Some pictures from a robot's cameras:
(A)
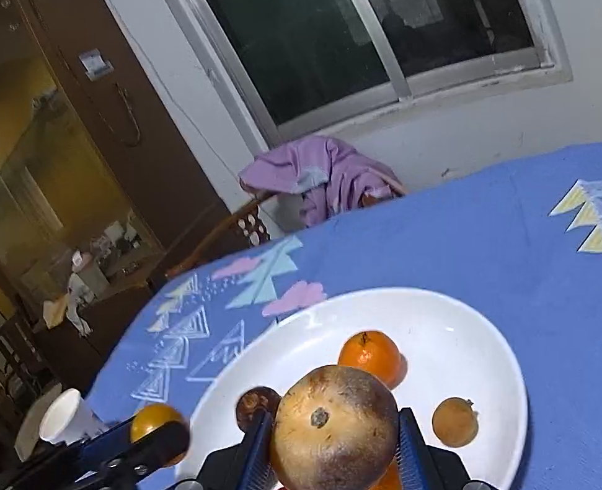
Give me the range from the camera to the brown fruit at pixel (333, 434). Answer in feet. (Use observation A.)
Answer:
0.3
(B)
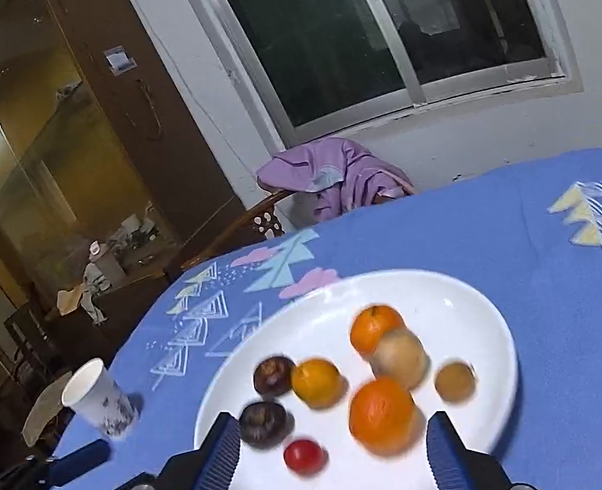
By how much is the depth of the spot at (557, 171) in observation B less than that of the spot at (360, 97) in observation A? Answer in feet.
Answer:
3.0
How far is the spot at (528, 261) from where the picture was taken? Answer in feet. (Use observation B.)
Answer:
1.1
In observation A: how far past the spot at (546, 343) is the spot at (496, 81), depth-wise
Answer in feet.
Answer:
2.8
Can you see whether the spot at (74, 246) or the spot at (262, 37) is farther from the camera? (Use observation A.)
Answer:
spot at (74, 246)
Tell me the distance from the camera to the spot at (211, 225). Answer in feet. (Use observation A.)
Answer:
4.7
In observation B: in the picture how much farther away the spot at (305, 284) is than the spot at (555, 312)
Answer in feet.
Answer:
0.7
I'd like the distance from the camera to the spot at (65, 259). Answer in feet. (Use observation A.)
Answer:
5.2
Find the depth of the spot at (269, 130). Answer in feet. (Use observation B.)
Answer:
4.9
